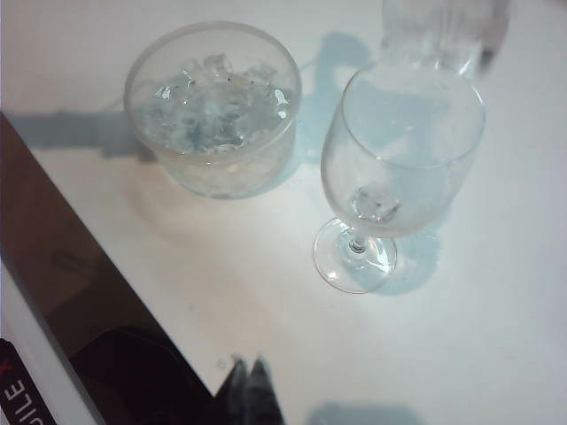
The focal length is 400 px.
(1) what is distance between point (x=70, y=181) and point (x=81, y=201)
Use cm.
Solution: It's about 2.8 cm.
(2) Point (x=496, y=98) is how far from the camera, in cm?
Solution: It's 43.8 cm away.
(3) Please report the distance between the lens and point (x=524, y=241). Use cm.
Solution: Close to 37.0 cm.
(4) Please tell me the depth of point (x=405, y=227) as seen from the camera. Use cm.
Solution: The depth is 21.2 cm.
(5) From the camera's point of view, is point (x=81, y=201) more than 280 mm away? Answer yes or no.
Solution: yes
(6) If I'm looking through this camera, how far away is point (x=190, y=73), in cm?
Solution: Looks like 39.3 cm.
